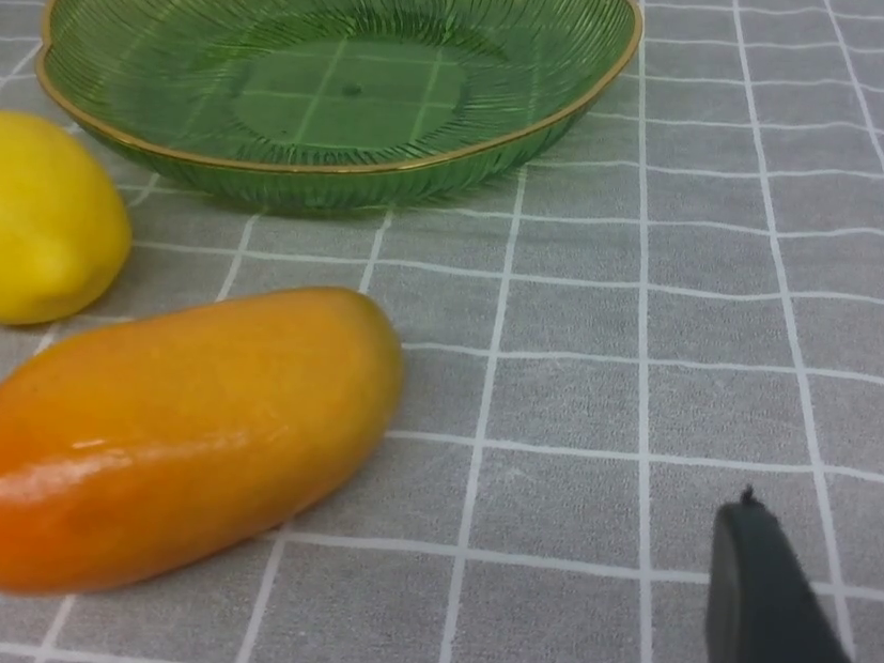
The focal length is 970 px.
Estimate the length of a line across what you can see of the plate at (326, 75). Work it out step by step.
Actual size ≈ 21.7 cm
Opposite edges: (37, 75), (617, 75)
Size in the image = 617 − 37 = 580 px
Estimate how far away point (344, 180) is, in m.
0.333
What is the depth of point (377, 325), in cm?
26.7
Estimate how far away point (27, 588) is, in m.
0.215
